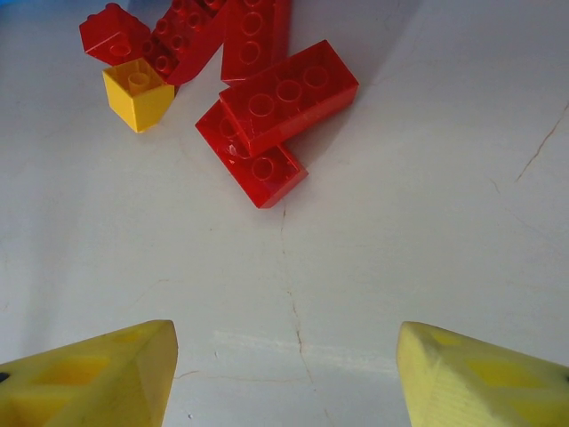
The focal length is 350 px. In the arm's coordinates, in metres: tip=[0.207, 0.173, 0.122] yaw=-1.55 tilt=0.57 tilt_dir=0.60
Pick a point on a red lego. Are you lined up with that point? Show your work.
Red lego: at (268, 175)
Where the gripper would land: (350, 274)
Offset right in the picture ≈ -0.042 m
Offset up in the picture ≈ 0.055 m
Picture right, in the arm's axes = (cos(yaw), sin(yaw)) = (cos(-1.55), sin(-1.55)) = (0.021, -1.000)
Picture up, in the arm's axes = (-sin(yaw), cos(yaw)) = (1.000, 0.021)
Move = offset right × picture right + offset up × picture up = -0.042 × (0.021, -1.000) + 0.055 × (1.000, 0.021) = (0.054, 0.043) m
New position = tip + move = (0.207, 0.173) + (0.054, 0.043) = (0.261, 0.216) m
Distance to move = √(0.054² + 0.043²) = 0.069 m
Lined up (within 0.02 m)? 0.069 ≥ 0.02, so no
